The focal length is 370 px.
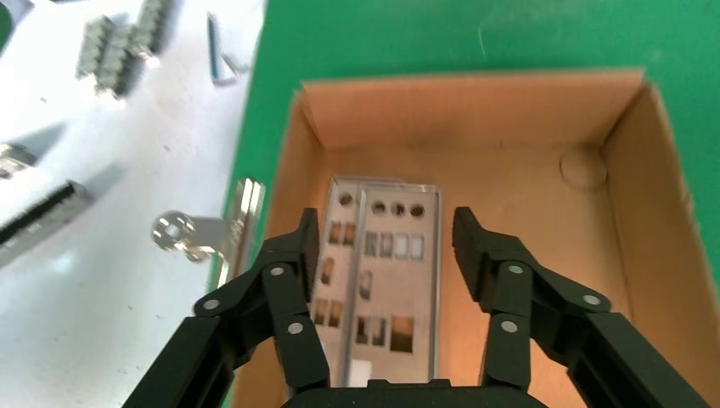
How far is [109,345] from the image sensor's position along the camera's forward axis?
33.4 cm

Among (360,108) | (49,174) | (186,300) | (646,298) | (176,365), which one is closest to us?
(176,365)

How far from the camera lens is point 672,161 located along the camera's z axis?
0.159 metres

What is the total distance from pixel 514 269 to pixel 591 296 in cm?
2.2

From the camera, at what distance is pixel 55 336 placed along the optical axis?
1.137ft

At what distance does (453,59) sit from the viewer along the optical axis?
0.869 ft

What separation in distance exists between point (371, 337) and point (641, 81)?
182mm

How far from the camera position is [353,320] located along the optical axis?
19.3cm

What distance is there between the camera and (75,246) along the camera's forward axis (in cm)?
38.4

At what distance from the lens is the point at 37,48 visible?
0.532 m

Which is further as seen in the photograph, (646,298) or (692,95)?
(692,95)

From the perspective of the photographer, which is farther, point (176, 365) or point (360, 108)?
point (360, 108)

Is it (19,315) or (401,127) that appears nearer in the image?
(401,127)

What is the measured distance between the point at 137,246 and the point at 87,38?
1.059ft

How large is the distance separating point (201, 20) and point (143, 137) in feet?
0.603

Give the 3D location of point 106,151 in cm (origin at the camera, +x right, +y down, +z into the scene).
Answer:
(-29.9, -6.7, 43.1)

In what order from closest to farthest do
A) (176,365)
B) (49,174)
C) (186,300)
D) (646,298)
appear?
(176,365) → (646,298) → (186,300) → (49,174)

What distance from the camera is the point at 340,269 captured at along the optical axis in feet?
0.677

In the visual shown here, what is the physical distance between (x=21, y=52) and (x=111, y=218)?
0.359 metres

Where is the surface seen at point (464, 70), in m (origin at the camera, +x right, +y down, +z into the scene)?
(0.073, -0.097, 0.259)

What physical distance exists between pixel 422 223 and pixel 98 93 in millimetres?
457

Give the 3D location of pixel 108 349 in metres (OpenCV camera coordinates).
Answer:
(-0.230, 0.128, 0.333)

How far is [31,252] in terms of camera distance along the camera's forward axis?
39.1cm
